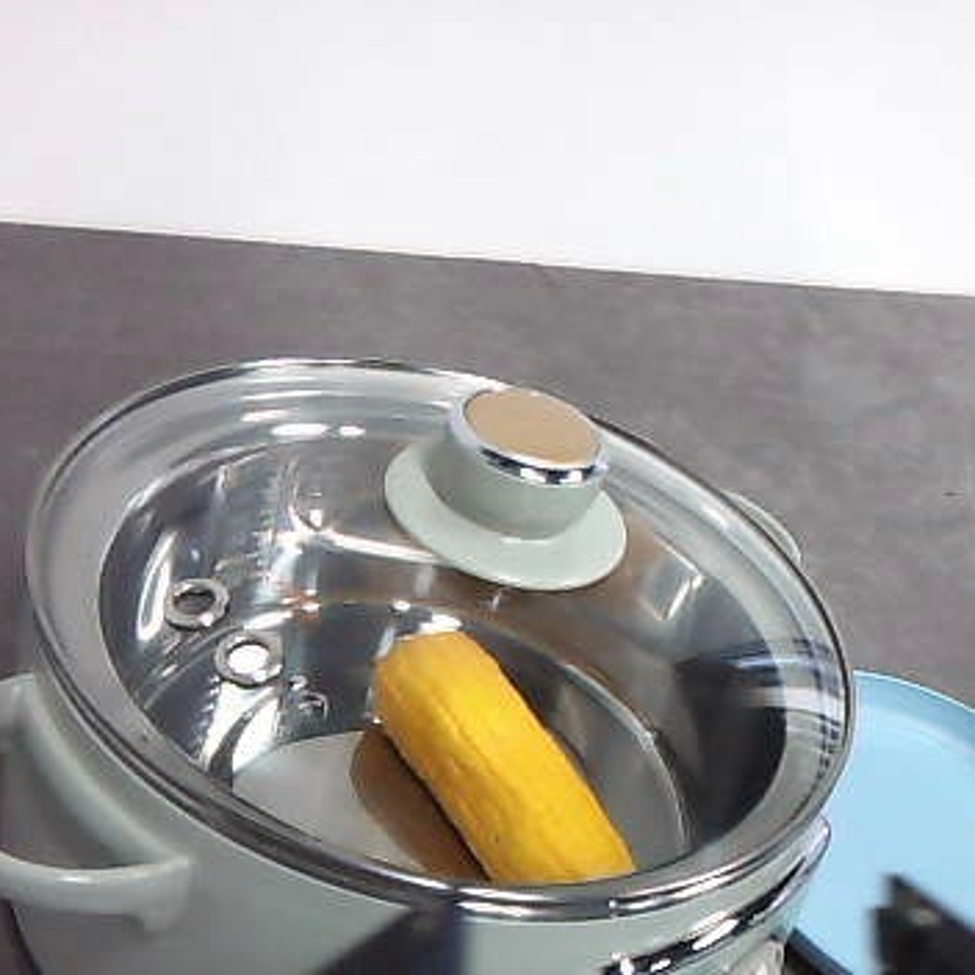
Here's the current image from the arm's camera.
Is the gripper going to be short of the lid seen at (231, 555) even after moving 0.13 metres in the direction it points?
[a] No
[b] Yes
[b] Yes

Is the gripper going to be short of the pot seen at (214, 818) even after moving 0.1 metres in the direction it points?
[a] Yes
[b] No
[a] Yes

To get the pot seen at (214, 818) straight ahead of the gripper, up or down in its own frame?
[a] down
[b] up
[a] down

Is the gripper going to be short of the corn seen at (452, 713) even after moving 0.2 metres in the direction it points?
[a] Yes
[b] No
[a] Yes

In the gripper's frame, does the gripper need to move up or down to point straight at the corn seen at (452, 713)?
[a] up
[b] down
[b] down

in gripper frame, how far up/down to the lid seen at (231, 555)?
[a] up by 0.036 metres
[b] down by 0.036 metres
[b] down by 0.036 metres

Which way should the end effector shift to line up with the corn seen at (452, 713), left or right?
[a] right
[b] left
[b] left

